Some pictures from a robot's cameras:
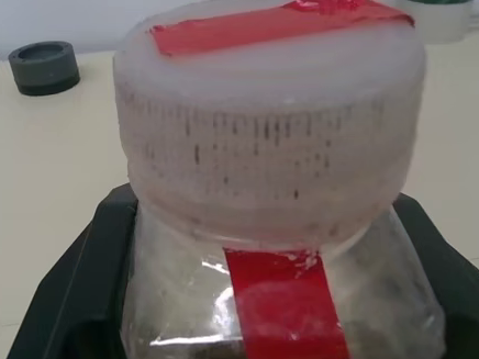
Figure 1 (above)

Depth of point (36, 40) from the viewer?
51.6 cm.
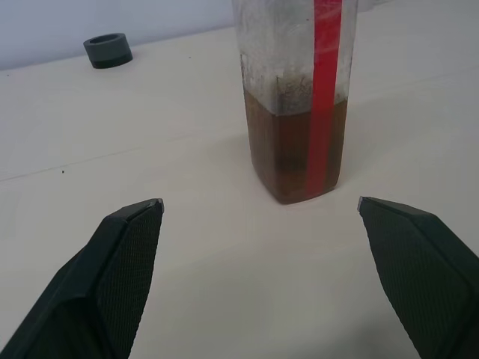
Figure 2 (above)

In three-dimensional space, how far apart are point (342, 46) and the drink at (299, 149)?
5.3 cm.
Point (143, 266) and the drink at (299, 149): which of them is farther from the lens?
The drink at (299, 149).
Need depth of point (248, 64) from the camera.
15.8 cm.
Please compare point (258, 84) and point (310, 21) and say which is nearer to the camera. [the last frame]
Point (310, 21).
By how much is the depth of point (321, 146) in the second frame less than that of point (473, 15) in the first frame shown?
42.5 cm.
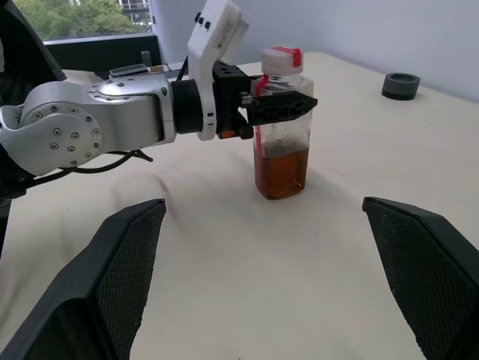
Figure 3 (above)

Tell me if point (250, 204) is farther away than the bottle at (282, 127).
Yes.
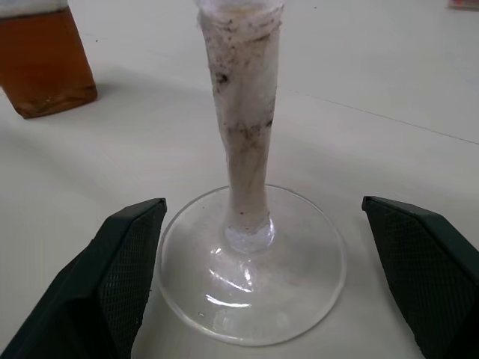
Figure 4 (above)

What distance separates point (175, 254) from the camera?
11.9 cm.
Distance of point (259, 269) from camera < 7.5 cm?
No.
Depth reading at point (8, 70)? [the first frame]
48.0 cm.
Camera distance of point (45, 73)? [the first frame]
40.9 cm.
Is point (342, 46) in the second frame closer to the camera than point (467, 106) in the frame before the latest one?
Yes.
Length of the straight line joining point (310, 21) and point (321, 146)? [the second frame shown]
6.3 cm.
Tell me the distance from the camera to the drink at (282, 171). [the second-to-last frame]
32.3 cm.
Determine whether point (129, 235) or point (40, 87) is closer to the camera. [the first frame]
Point (129, 235).
